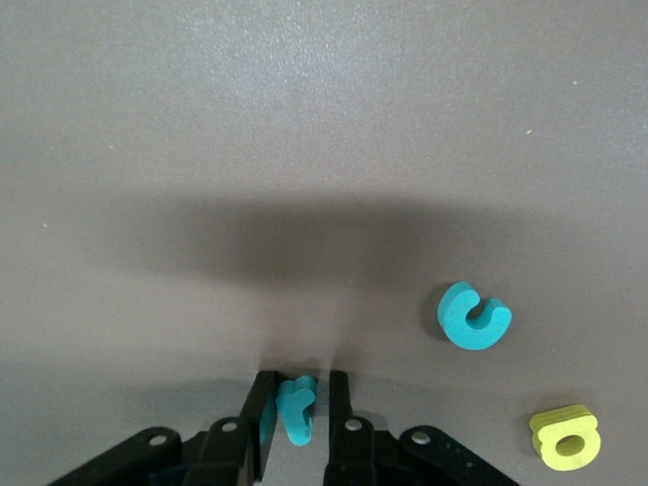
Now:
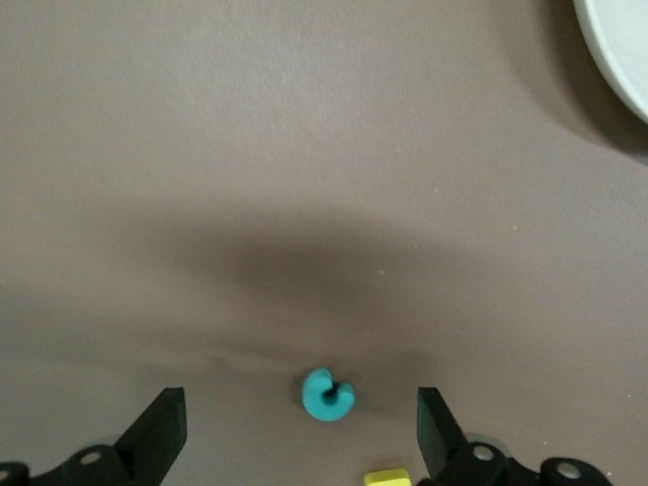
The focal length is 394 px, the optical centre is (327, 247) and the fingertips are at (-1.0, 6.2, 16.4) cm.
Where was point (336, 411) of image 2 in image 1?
[489, 335]
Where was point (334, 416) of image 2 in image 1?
[488, 342]
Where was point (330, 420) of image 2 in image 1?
[483, 348]
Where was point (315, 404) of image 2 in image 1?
[460, 329]
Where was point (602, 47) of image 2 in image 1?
out of view
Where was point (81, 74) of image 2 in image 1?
out of view
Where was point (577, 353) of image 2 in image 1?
out of view
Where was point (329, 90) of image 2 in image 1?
out of view
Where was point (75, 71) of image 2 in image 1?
out of view
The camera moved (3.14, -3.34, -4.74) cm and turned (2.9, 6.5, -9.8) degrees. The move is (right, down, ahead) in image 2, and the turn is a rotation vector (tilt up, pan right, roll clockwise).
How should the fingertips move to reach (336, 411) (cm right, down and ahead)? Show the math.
Match in image 1: (489, 335)
Lens distortion: small
Corrected for the turn = (489, 335) rotated by (-2.9, -6.5, 9.8) degrees = (423, 375)
Parallax in x = 423 - 336 = 87 px
Pixels from centre = 423 - 327 = 96 px
Depth = (focal length * move right - pixels from centre * move ahead) / parallax = (394 * 3.14 - 96 * (-4.74)) / 87 = (1237.16 - (-455.04)) / 87 = 1692.2 / 87 = 19.5 cm
Right of the camera = (x - centre x) * depth / focal length = (336 - 327) * 19.5 / 394 = 0.4 cm
Down from the camera = (y - centre y) * depth / focal length = (411 - 247) * 19.5 / 394 = 8.1 cm
Offset = (right, down, depth) - fingertips = (0.4, 8.1, 19.5) - (-1.0, 6.2, 16.4) = (1.4, 1.9, 3.1) cm
Between the fingers? no
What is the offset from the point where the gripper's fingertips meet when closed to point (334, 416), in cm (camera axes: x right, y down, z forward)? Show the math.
Match in image 1: (488, 342)
Lens distortion: small
Corrected for the turn = (488, 342) rotated by (-2.9, -6.5, 9.8) degrees = (421, 381)
Parallax in x = 421 - 334 = 87 px
Pixels from centre = 421 - 327 = 94 px
Depth = (focal length * move right - pixels from centre * move ahead) / parallax = (394 * 3.14 - 94 * (-4.74)) / 87 = (1237.16 - (-445.56)) / 87 = 1682.72 / 87 = 19.3 cm
Right of the camera = (x - centre x) * depth / focal length = (334 - 327) * 19.3 / 394 = 0.3 cm
Down from the camera = (y - centre y) * depth / focal length = (416 - 247) * 19.3 / 394 = 8.3 cm
Offset = (right, down, depth) - fingertips = (0.3, 8.3, 19.3) - (-1.0, 6.2, 16.4) = (1.3, 2.1, 2.9) cm
Between the fingers? no
